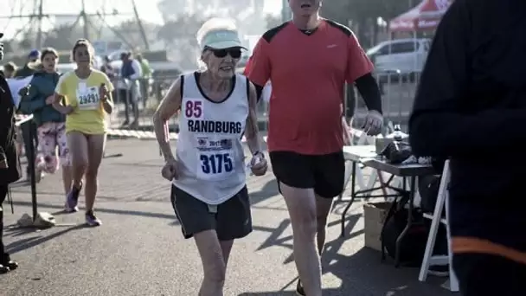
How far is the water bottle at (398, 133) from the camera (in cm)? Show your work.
Endpoints: (399, 124), (399, 141)
Actual span ≈ 14.0 cm
Span in pixels = 141 - 124 = 17 px
Focal length ≈ 880 px
Distance from the camera = focal length × actual span / span in pixels = 880 × 14.0 / 17 = 724.7 cm
